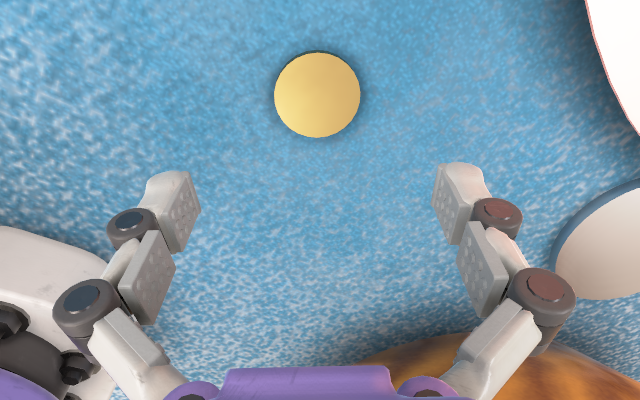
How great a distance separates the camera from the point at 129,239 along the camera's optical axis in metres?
0.10

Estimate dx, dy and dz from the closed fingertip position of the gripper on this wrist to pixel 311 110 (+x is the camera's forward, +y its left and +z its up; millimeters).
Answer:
(64, 2, 41)

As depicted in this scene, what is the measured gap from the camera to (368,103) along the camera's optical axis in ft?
0.66

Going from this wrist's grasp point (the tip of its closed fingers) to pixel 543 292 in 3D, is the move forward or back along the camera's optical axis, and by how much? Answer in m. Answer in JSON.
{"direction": "back", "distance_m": 0.049}

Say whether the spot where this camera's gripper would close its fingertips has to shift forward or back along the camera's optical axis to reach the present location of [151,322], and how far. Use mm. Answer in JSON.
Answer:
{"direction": "back", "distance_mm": 32}

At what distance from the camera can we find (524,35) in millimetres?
185

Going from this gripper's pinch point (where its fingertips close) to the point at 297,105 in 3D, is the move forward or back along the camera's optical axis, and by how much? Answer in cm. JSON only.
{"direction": "forward", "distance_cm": 6.2}

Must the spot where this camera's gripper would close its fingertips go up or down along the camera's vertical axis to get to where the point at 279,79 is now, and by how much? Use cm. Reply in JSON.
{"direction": "up", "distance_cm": 5.4}

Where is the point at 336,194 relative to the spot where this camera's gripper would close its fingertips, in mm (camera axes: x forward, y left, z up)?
(101, -12, -2)

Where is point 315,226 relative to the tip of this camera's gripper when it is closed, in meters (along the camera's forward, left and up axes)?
(0.115, 0.001, -0.022)

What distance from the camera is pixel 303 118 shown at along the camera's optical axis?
0.644 ft

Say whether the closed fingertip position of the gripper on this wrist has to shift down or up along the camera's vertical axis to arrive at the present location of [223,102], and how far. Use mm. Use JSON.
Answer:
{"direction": "up", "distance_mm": 46}

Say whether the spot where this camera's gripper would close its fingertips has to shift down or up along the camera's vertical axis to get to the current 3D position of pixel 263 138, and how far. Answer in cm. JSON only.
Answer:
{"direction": "up", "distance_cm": 2.9}

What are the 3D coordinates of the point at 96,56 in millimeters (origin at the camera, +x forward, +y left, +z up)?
(179, 107, 69)

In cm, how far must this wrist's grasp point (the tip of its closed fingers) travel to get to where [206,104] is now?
9.7

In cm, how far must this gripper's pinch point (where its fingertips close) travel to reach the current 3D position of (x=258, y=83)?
8.6

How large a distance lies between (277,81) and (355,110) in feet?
0.14

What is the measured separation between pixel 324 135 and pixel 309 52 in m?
0.04

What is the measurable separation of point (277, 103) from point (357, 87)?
41mm

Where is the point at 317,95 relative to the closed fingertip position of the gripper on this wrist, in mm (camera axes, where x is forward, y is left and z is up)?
(60, -1, 48)
